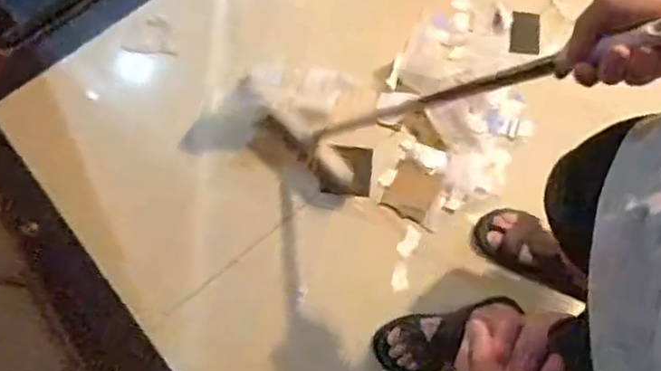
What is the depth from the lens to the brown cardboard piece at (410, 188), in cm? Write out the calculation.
Opposite edges: (425, 168), (399, 217)
Physical span across the line of sight ≈ 10.9 cm
Span in the image = sqrt((425 - 399)^2 + (217 - 168)^2) = 55 px
Focal length ≈ 660 px
Depth = focal length * physical span / span in the image = 660 * 10.9 / 55 = 130.8 cm
